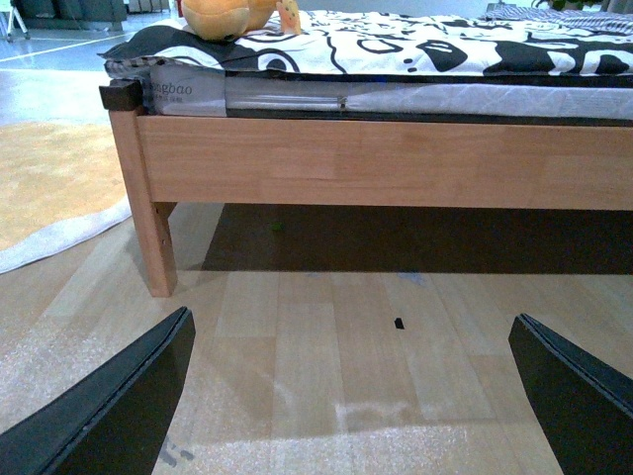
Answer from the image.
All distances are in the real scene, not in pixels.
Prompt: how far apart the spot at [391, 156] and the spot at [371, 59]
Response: 6.6 inches

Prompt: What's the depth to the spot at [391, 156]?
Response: 28.3 inches

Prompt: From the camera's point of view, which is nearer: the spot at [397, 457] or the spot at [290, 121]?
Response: the spot at [397, 457]

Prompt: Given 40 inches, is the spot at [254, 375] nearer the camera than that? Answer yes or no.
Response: yes

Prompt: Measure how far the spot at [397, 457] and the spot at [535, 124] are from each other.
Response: 23.8 inches

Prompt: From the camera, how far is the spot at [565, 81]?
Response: 26.4 inches

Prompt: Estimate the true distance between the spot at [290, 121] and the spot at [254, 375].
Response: 17.8 inches

